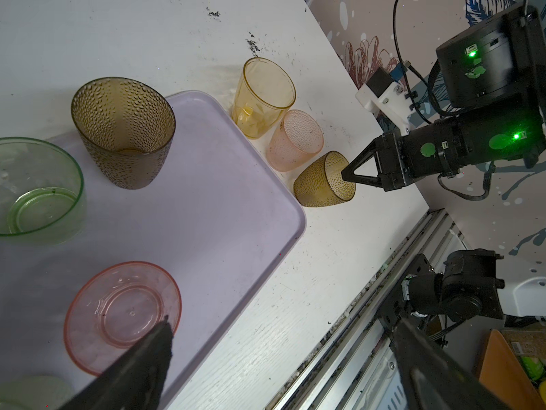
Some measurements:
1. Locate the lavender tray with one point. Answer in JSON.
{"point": [226, 198]}
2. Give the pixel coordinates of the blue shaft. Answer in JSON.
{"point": null}
